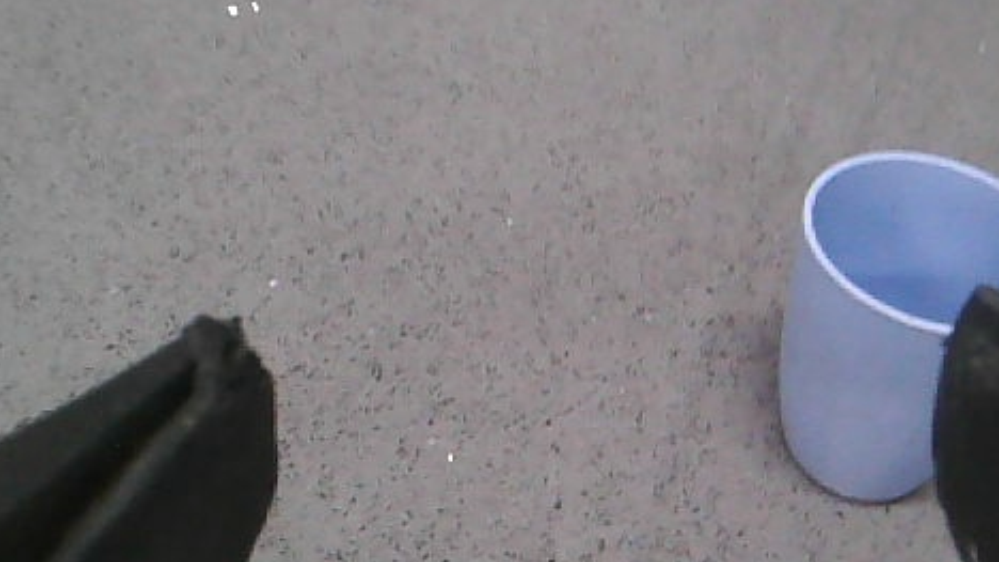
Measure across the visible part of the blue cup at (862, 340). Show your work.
Physical size ≈ 11.4 cm
Edge pixels: (787, 439), (990, 175)
Size in pixels = √((990 - 787)² + (439 - 175)²) = 333 px
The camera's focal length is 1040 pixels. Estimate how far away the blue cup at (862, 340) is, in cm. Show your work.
Depth = focal length · physical size / size in pixels = 1040 · 11.4 / 333 = 35.6 cm
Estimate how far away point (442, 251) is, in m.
0.439
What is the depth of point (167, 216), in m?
0.440
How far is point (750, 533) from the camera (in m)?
0.352
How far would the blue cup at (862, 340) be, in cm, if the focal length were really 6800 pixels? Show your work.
Depth = focal length · physical size / size in pixels = 6800 · 11.4 / 333 = 232.8 cm
